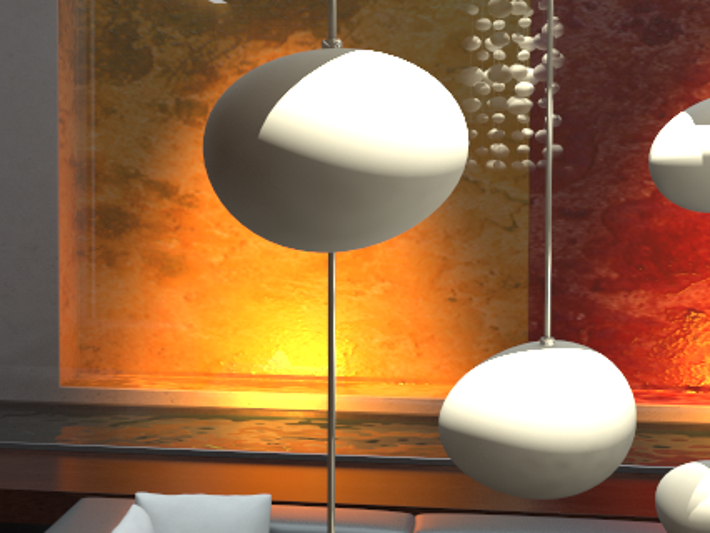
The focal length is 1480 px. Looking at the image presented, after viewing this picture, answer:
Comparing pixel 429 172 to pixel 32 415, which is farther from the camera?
pixel 32 415

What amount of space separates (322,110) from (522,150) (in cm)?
463

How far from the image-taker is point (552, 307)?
503 centimetres

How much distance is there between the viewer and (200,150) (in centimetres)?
508

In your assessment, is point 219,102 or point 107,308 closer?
point 219,102

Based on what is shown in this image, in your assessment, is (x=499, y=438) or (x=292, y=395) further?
(x=292, y=395)

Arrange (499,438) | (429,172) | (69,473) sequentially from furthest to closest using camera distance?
(69,473) → (499,438) → (429,172)

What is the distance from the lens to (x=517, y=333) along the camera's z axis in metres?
5.04

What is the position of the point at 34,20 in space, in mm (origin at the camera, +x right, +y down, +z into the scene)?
(-1125, -863, 5083)

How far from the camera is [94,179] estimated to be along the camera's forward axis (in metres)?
5.12

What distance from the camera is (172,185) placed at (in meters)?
5.10

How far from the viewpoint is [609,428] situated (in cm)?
58

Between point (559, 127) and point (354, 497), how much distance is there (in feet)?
4.59

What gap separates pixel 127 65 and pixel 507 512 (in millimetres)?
1971

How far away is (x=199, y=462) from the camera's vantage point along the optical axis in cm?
508

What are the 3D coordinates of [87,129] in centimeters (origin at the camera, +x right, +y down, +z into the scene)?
(-94, -48, 510)

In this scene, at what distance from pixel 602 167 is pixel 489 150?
372 mm

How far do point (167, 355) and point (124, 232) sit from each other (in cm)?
46

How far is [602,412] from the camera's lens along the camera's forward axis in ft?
1.91

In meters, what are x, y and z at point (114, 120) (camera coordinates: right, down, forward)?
(-0.84, -0.51, 5.09)

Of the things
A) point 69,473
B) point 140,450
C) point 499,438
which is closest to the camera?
point 499,438

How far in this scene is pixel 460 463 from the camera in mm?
598

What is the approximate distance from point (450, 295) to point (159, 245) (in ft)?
3.34
